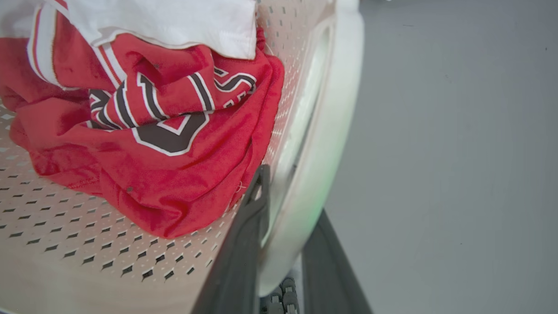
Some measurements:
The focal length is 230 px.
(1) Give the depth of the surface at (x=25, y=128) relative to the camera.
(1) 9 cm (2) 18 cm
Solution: (2) 18 cm
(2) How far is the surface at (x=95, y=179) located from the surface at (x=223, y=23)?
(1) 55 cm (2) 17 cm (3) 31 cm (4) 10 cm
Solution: (2) 17 cm
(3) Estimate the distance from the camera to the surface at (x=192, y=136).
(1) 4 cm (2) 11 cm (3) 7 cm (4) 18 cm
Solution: (4) 18 cm
